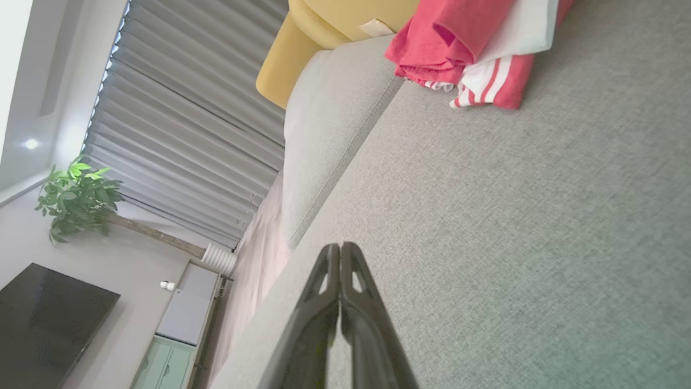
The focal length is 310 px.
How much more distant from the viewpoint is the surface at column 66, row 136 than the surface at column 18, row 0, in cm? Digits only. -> 118
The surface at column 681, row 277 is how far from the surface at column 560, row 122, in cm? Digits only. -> 9
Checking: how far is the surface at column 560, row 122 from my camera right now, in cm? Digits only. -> 17
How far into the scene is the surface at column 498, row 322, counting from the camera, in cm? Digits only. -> 15
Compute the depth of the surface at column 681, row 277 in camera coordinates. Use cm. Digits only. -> 10
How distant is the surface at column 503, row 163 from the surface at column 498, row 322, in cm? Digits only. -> 9
